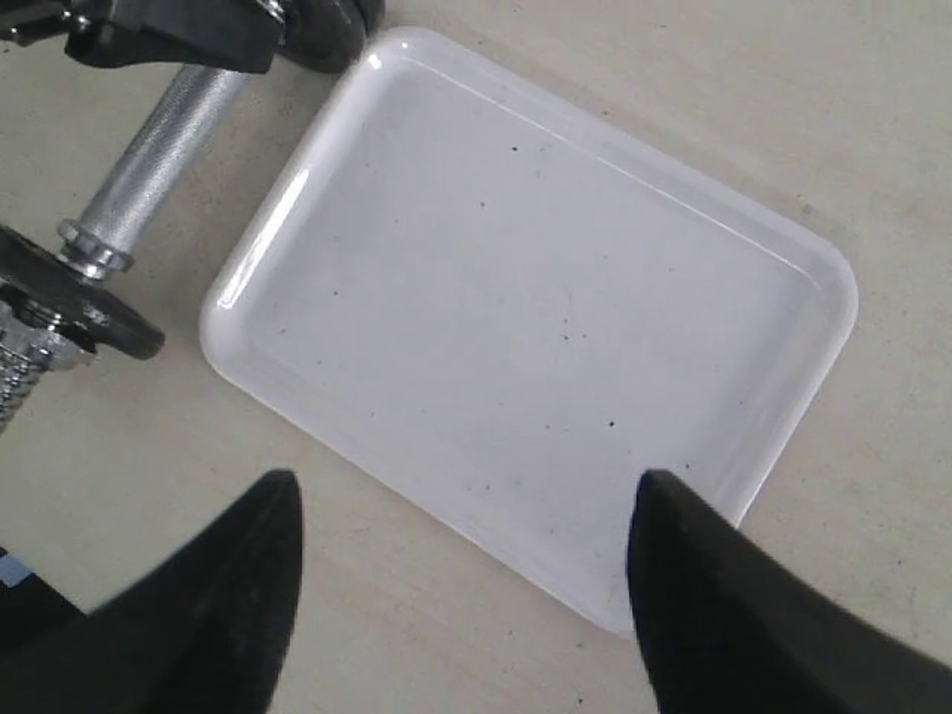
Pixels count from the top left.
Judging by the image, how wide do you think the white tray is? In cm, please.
~26.8 centimeters.
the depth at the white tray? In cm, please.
~35.0 centimeters.
